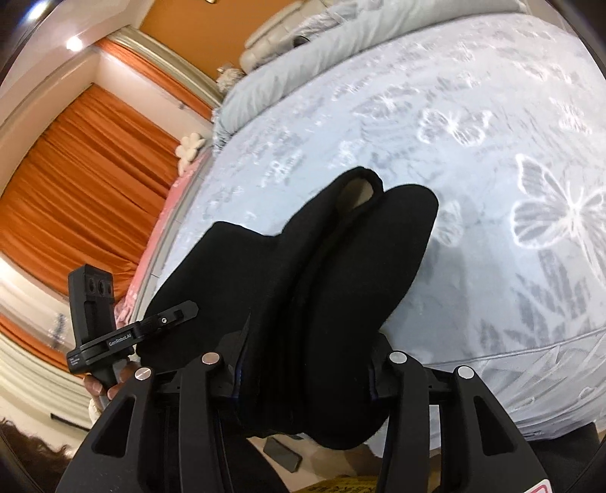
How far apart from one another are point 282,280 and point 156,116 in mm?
2801

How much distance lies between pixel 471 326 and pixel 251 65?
2140 mm

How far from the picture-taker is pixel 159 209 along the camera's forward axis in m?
2.076

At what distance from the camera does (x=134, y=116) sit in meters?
1.740

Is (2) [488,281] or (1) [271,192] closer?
(2) [488,281]

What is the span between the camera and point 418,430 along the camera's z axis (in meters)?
0.043

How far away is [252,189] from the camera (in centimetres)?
52.3

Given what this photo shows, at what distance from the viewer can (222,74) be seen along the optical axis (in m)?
1.721

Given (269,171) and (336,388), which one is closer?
(336,388)

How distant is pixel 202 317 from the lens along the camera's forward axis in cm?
21.3

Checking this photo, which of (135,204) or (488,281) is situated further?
(135,204)

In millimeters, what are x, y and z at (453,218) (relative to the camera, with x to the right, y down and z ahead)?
(134, -33, 180)

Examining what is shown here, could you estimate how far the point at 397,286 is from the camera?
9.4cm

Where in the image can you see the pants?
[322,288]

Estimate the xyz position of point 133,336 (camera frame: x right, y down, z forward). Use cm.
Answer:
(-15.8, 7.5, 16.6)

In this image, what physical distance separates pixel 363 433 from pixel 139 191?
2582 millimetres

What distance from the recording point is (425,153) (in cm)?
23.3

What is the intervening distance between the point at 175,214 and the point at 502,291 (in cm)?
197.4
